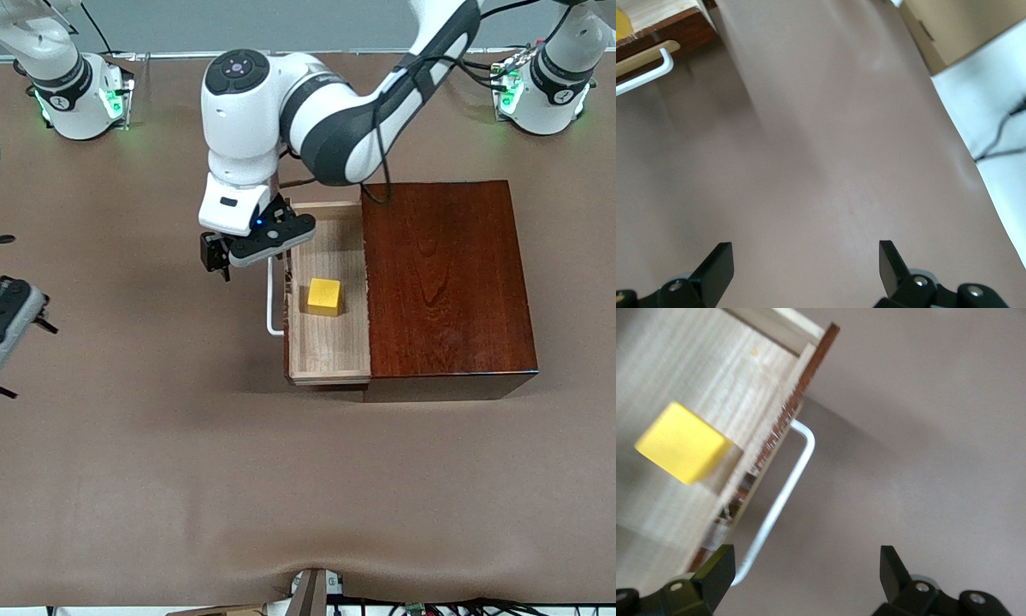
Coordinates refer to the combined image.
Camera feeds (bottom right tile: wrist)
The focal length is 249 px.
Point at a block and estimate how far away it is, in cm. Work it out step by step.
Pixel: (683, 443)
Opposite edges: (665, 470), (701, 419)
Span in pixels = sqrt((701 - 665)^2 + (470 - 419)^2) = 62 px
Physical span: about 5.0 cm
Distance from the camera = focal length * physical span / span in pixels = 249 * 5.0 / 62 = 20.1 cm
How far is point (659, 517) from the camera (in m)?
0.240
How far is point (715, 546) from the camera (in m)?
0.186
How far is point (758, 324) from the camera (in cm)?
24.6
